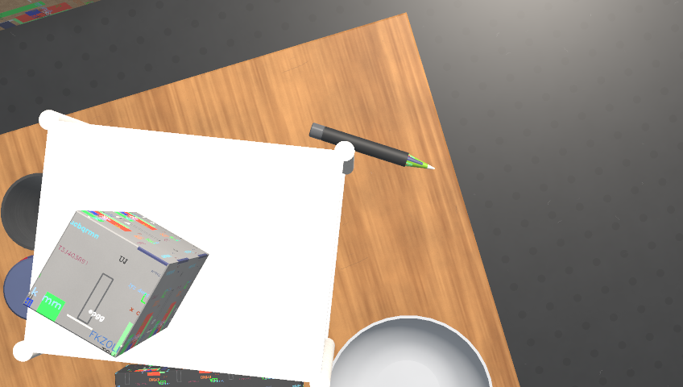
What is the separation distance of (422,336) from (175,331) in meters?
0.349

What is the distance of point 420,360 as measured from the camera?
3.930ft

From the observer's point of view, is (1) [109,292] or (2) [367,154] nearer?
(1) [109,292]

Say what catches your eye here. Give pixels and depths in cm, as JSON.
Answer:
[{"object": "box", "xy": [115, 279], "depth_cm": 72.4}]

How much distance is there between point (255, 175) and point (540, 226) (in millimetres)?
1029

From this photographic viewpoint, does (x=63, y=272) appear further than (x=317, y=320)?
No

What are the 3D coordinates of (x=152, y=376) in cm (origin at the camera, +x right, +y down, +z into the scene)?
(-19.9, 19.2, 113.6)

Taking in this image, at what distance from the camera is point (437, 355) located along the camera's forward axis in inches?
46.99

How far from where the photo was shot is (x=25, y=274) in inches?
43.74

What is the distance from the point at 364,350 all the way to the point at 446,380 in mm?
99

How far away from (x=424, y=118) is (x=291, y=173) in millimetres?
316

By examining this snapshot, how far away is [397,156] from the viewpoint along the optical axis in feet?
3.909

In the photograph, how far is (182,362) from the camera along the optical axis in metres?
0.928

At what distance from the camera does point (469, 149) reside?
1.872m

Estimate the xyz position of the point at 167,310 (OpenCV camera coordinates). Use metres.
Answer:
(-0.139, 0.093, 0.857)

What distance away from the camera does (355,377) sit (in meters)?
1.191

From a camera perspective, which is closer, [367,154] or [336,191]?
[336,191]

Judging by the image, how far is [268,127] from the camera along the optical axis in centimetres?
121.0
